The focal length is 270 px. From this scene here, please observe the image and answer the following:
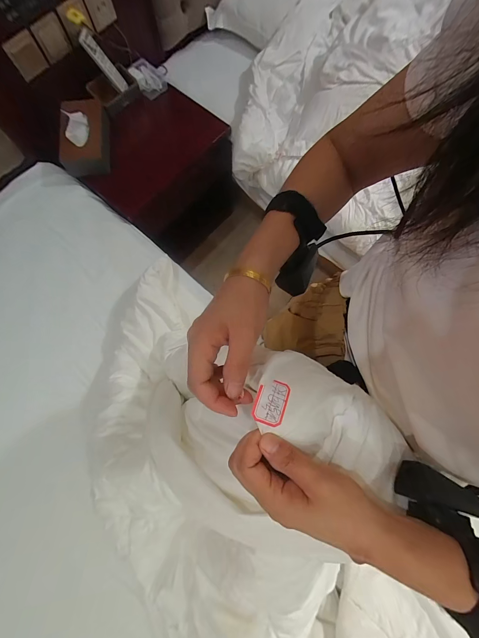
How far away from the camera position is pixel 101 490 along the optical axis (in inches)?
21.80

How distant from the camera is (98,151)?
0.899 m

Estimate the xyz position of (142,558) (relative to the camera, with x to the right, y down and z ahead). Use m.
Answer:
(-0.188, 0.461, 0.517)

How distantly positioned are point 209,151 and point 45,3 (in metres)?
0.548

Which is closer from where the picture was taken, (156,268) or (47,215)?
(156,268)

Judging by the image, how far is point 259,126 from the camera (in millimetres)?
957

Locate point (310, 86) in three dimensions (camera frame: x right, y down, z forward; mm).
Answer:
(264, -870, 1003)

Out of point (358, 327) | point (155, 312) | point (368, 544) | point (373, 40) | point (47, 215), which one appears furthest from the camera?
point (373, 40)

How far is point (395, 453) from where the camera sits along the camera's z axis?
25.4 cm

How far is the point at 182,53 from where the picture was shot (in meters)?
1.111

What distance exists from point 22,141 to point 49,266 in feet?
1.694

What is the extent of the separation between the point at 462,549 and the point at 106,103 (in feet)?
4.301

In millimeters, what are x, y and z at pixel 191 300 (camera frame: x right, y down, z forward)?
(-144, -54, 805)

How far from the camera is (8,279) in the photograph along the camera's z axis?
0.801 meters

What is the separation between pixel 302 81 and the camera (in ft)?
3.435

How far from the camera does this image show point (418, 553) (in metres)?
0.181

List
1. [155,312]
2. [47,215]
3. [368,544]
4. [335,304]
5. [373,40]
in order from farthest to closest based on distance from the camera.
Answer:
[373,40]
[47,215]
[155,312]
[335,304]
[368,544]

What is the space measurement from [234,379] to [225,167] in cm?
116.1

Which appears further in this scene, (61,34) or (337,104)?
(337,104)

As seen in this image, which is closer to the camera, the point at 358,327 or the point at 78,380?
the point at 358,327

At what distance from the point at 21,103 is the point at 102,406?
98.6 cm

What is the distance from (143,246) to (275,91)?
2.634ft

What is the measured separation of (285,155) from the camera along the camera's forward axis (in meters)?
0.951
